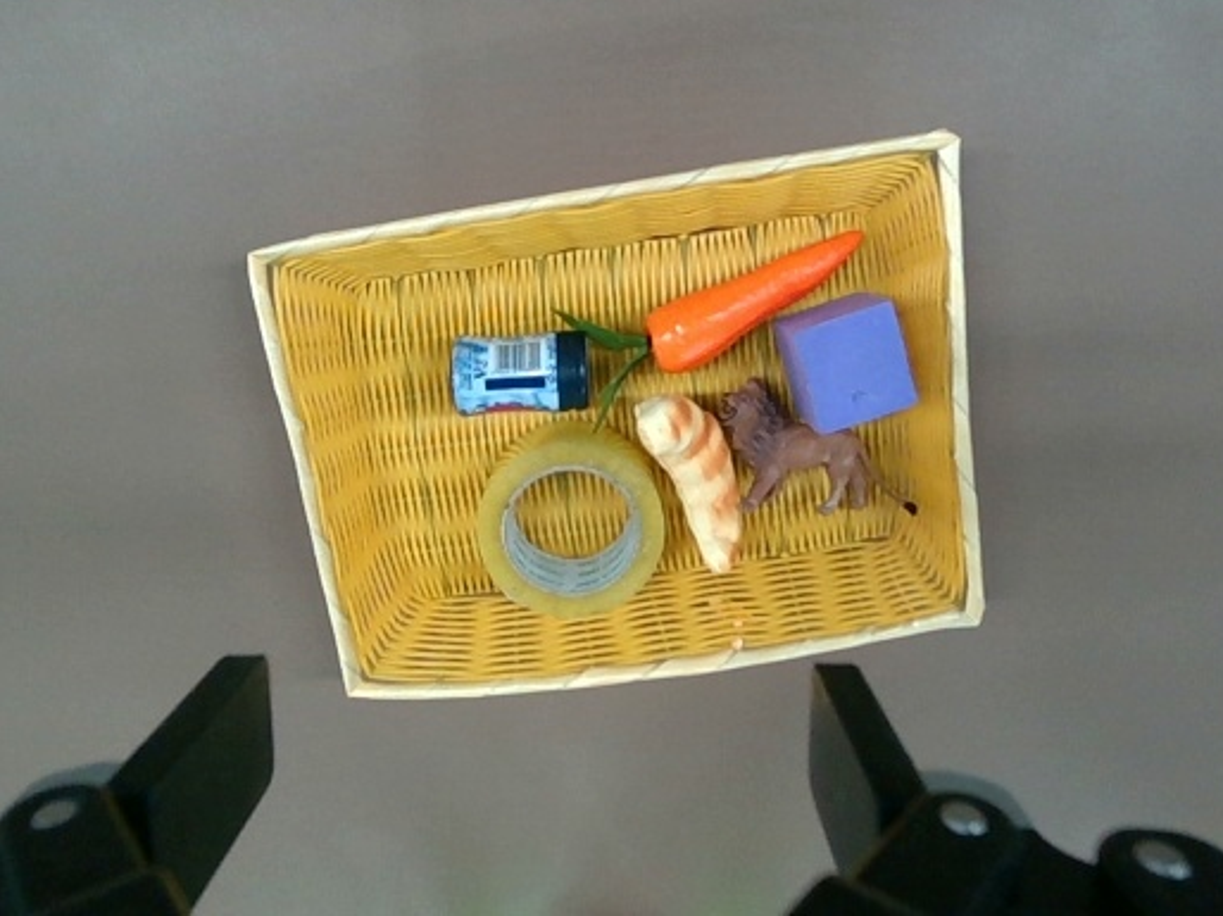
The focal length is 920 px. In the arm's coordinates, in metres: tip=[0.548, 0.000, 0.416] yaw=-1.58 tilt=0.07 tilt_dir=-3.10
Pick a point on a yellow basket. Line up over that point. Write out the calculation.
Yellow basket: at (362, 310)
Going straight down, the gripper lands at: (582, 331)
Error right in the image ≈ -0.135 m
Error up in the image ≈ 0.011 m
Image right, in the arm's axes = (cos(yaw), sin(yaw)) = (cos(-1.58), sin(-1.58)) = (-0.009, -1.000)
Image up, in the arm's axes = (-sin(yaw), cos(yaw)) = (1.000, -0.009)
Move = error right × image right + error up × image up = -0.135 × (-0.009, -1.000) + 0.011 × (1.000, -0.009) = (0.012, 0.135) m
Goal = tip + move = (0.548, 0.000) + (0.012, 0.135) = (0.560, 0.135) m
Length of the move = √(0.012² + 0.135²) = 0.136 m
Already lined up (within 0.02 m)? 0.136 ≥ 0.02, so no
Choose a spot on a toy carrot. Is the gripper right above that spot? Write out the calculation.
Toy carrot: at (703, 322)
Going straight down, the gripper lands at: (582, 331)
Error right in the image ≈ 0.070 m
Error up in the image ≈ 0.005 m
Image right, in the arm's axes = (cos(yaw), sin(yaw)) = (cos(-1.58), sin(-1.58)) = (-0.009, -1.000)
Image up, in the arm's axes = (-sin(yaw), cos(yaw)) = (1.000, -0.009)
Move = error right × image right + error up × image up = 0.070 × (-0.009, -1.000) + 0.005 × (1.000, -0.009) = (0.004, -0.070) m
Goal = tip + move = (0.548, 0.000) + (0.004, -0.070) = (0.552, -0.070) m
Length of the move = √(0.004² + (-0.070)²) = 0.070 m
Lined up (within 0.02 m)? 0.070 ≥ 0.02, so no
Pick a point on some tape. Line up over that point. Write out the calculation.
Tape: at (553, 584)
Going straight down, the gripper lands at: (582, 331)
Error right in the image ≈ -0.021 m
Error up in the image ≈ -0.153 m
Image right, in the arm's axes = (cos(yaw), sin(yaw)) = (cos(-1.58), sin(-1.58)) = (-0.009, -1.000)
Image up, in the arm's axes = (-sin(yaw), cos(yaw)) = (1.000, -0.009)
Move = error right × image right + error up × image up = -0.021 × (-0.009, -1.000) + (-0.153) × (1.000, -0.009) = (-0.153, 0.022) m
Goal = tip + move = (0.548, 0.000) + (-0.153, 0.022) = (0.395, 0.022) m
Length of the move = √((-0.153)² + 0.022²) = 0.155 m
Already lined up (within 0.02 m)? 0.155 ≥ 0.02, so no
